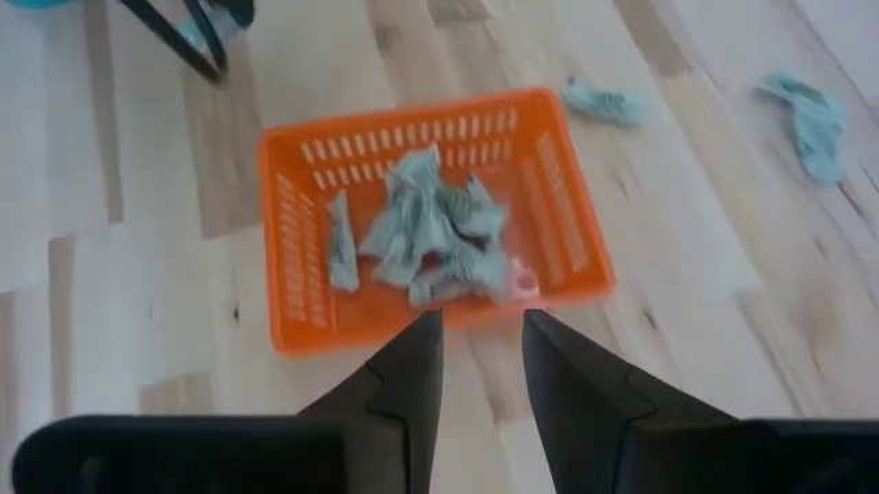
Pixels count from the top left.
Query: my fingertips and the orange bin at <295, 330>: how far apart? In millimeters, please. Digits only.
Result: 122
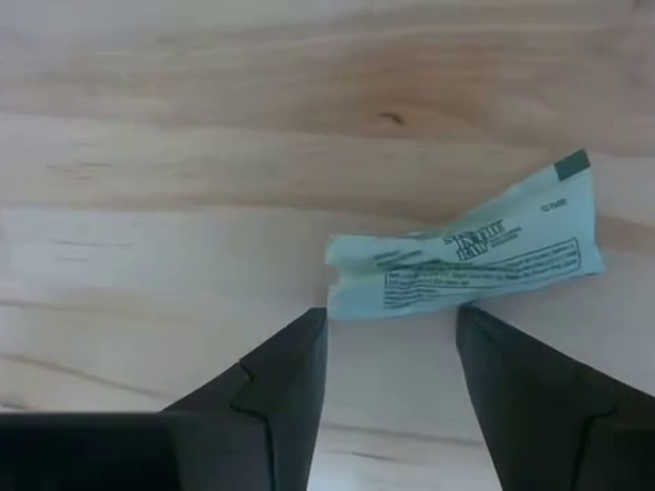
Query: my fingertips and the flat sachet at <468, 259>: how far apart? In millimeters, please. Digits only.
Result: 27
